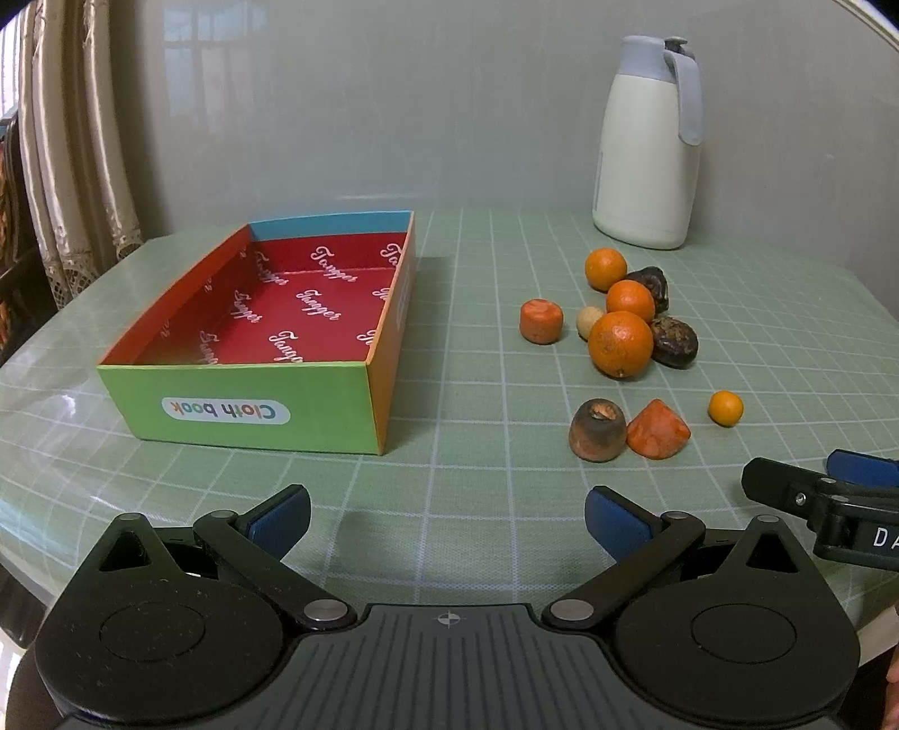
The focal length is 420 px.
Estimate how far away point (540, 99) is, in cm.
45.7
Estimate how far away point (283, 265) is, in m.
0.380
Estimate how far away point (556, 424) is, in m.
0.228
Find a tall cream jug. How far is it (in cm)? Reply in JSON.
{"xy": [650, 138], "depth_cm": 36.6}
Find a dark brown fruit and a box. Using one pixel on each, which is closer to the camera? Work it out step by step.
Dark brown fruit: pixel (597, 434), depth: about 19.5 cm
Box: pixel (273, 346), depth: about 28.3 cm
Comparison: 19.5 < 28.3
Closer: dark brown fruit
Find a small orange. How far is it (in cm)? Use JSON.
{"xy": [604, 267], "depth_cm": 33.6}
